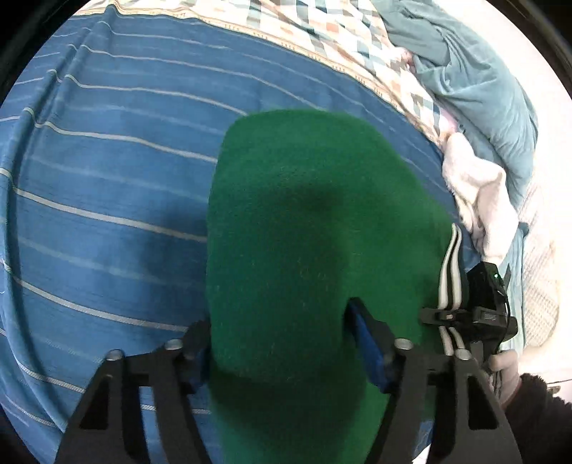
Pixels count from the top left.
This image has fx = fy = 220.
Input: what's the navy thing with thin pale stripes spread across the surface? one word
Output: sheet
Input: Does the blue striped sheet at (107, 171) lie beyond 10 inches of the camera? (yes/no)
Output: No
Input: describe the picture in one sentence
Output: A wrist-camera view of a dark green garment with white stripes at one edge, held up over a blue striped sheet, with black gripper jaws at the bottom, another gripper on the right and more fabrics at the top right.
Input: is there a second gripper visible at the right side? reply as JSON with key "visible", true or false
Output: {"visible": true}
